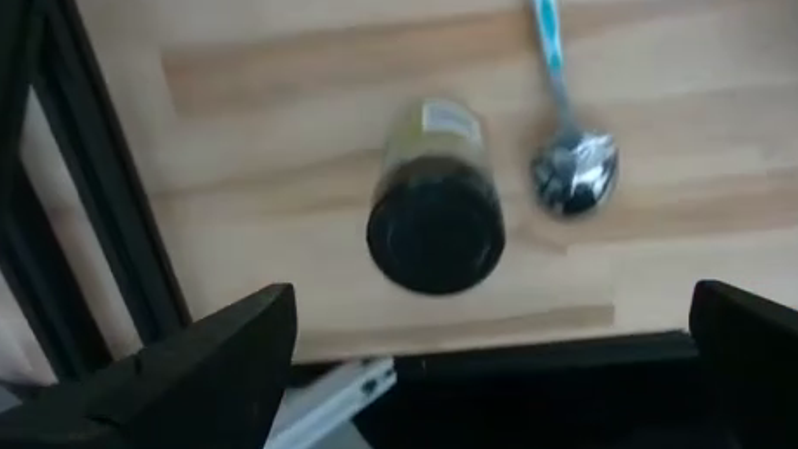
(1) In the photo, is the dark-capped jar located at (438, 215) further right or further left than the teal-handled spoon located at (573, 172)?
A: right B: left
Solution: B
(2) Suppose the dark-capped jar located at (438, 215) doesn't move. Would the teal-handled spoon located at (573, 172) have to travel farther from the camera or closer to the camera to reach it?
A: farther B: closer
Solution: B
